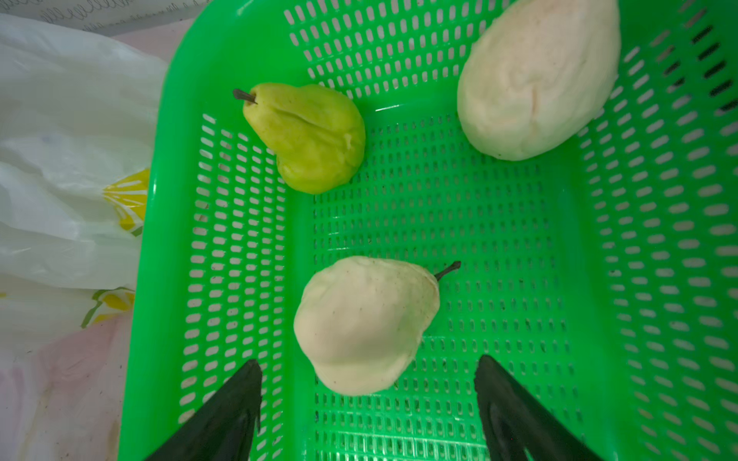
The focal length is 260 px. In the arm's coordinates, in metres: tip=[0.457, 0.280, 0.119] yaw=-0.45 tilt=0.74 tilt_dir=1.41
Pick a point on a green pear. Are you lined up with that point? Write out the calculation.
Green pear: pixel (308, 135)
Spot straight below the gripper: (382, 355)
Offset right in the picture ≈ -0.043 m
Offset up in the picture ≈ 0.112 m
Picture right, in the arm's axes = (cos(yaw), sin(yaw)) = (cos(-0.45), sin(-0.45)) = (0.900, -0.435)
Picture up, in the arm's axes = (-sin(yaw), cos(yaw)) = (0.435, 0.900)
Move = offset right * picture right + offset up * picture up = -0.043 * (0.900, -0.435) + 0.112 * (0.435, 0.900) = (0.010, 0.120) m
Goal = tip + move = (0.457, 0.280) + (0.010, 0.120) = (0.467, 0.400) m
Distance to move = sqrt(0.010^2 + 0.120^2) = 0.120 m
Lined up (within 0.02 m)? 0.120 >= 0.02, so no
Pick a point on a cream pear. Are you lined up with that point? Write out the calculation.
Cream pear: pixel (363, 323)
Spot straight below the gripper: (382, 355)
Offset right in the picture ≈ -0.007 m
Offset up in the picture ≈ 0.014 m
Picture right, in the arm's axes = (cos(yaw), sin(yaw)) = (cos(-0.45), sin(-0.45)) = (0.900, -0.435)
Picture up, in the arm's axes = (-sin(yaw), cos(yaw)) = (0.435, 0.900)
Move = offset right * picture right + offset up * picture up = -0.007 * (0.900, -0.435) + 0.014 * (0.435, 0.900) = (0.000, 0.016) m
Goal = tip + move = (0.457, 0.280) + (0.000, 0.016) = (0.457, 0.296) m
Distance to move = sqrt(0.000^2 + 0.016^2) = 0.016 m
Lined up (within 0.02 m)? 0.016 < 0.02, so yes
